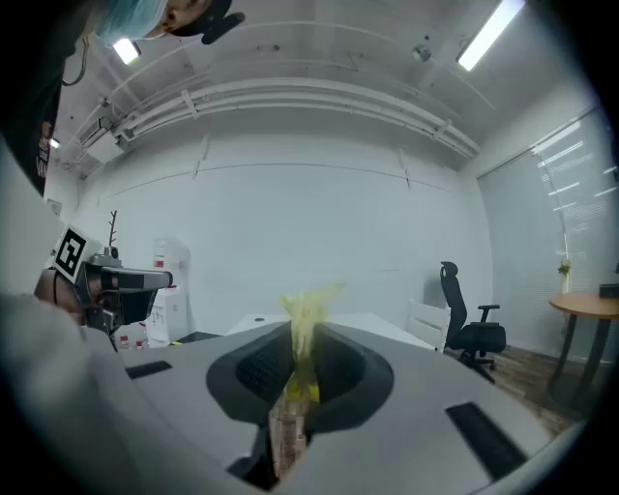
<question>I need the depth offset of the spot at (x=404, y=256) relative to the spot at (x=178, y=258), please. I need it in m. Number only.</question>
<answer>0.21</answer>
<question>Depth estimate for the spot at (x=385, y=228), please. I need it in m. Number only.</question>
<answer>1.34</answer>
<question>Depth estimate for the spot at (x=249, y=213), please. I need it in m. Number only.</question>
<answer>1.29</answer>
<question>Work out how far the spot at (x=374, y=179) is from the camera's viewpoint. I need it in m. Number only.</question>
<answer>1.41</answer>
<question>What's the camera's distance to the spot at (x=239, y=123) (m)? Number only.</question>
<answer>1.44</answer>
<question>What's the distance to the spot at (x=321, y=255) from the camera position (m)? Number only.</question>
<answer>1.28</answer>
